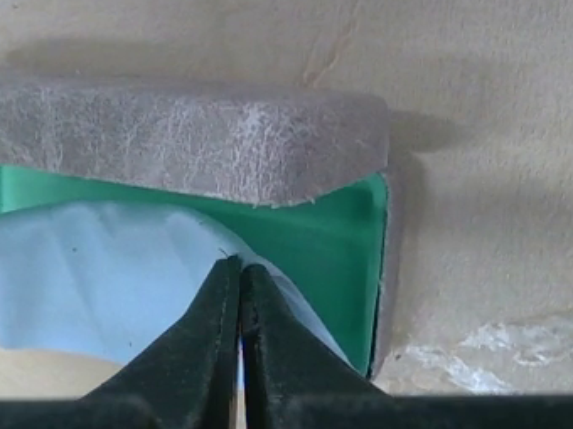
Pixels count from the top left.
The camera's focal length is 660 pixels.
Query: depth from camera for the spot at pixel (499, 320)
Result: Measured from the camera, the spot at pixel (499, 320) is 7.2 in away.
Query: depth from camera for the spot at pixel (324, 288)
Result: Measured from the camera, the spot at pixel (324, 288) is 7.8 in away.
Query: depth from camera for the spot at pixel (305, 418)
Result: Measured from the camera, the spot at pixel (305, 418) is 1.6 in away.
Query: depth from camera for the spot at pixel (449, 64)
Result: Measured from the camera, the spot at pixel (449, 64) is 6.8 in away.
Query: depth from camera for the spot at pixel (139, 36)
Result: Measured from the camera, the spot at pixel (139, 36) is 8.2 in away.
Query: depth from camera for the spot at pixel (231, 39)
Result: Measured from the camera, the spot at pixel (231, 39) is 7.7 in away.
